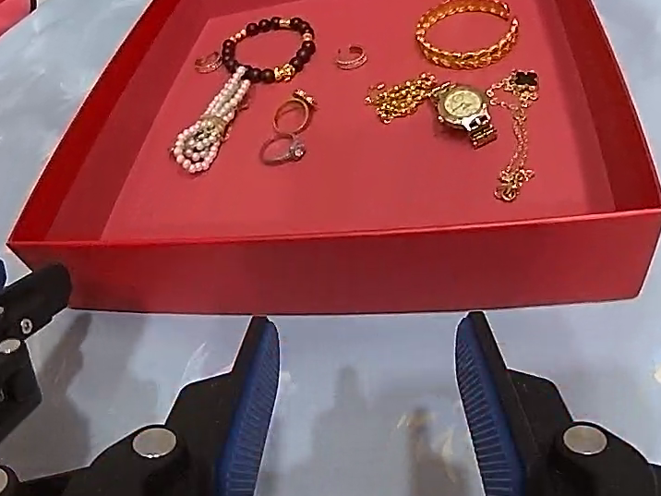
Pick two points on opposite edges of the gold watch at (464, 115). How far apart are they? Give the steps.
Physical span ≈ 3.0 cm
Opposite edges: (456, 83), (472, 146)
Span in the image = √((472 - 456)² + (146 - 83)²) = 65 px
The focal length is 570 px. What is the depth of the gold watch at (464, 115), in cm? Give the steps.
Depth = focal length × physical span / span in the image = 570 × 3.0 / 65 = 26.3 cm
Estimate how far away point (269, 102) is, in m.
0.30
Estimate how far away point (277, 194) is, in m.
0.26
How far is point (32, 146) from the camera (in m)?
0.34
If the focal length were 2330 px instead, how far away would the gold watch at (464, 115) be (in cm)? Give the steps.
Depth = focal length × physical span / span in the image = 2330 × 3.0 / 65 = 107.5 cm
